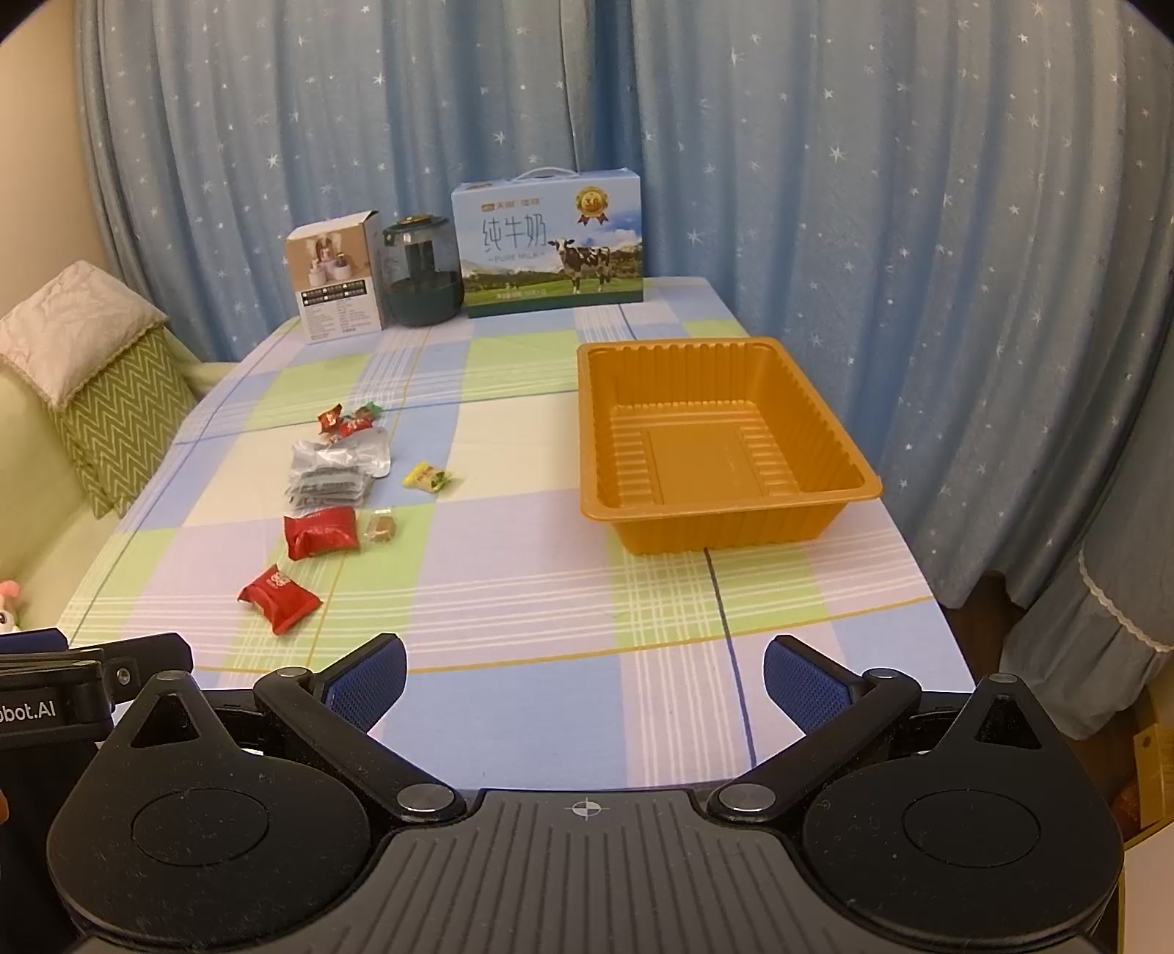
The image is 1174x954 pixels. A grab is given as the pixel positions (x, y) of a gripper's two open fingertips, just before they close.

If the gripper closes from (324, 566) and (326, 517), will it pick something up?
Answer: Yes

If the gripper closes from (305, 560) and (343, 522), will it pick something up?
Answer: No

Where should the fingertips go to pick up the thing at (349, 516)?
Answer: [[285, 552], [365, 526]]

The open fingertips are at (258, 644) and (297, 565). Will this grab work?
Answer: No

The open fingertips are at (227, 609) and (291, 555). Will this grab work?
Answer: No

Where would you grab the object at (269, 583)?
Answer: [[255, 625], [306, 578]]

